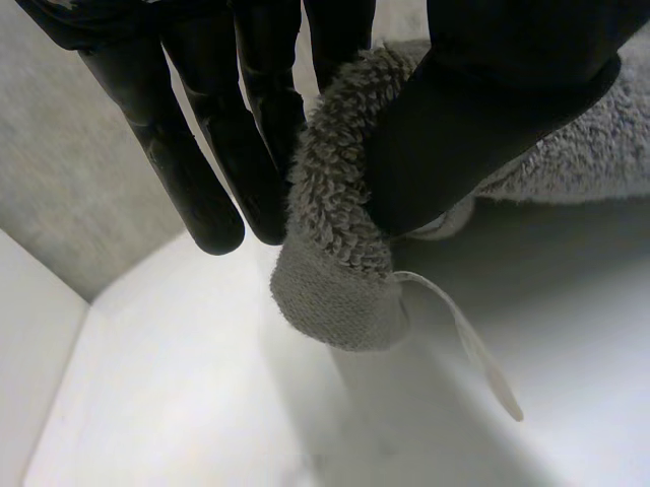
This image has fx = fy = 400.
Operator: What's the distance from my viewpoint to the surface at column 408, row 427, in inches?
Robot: 8.1 inches.
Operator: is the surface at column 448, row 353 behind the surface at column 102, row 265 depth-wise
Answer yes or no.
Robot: No.
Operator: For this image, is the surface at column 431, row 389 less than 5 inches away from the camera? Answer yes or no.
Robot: No.
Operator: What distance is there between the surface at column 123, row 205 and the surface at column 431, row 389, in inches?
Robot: 24.7 inches.
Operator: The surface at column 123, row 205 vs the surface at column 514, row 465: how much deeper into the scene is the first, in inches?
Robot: 20.0 inches.
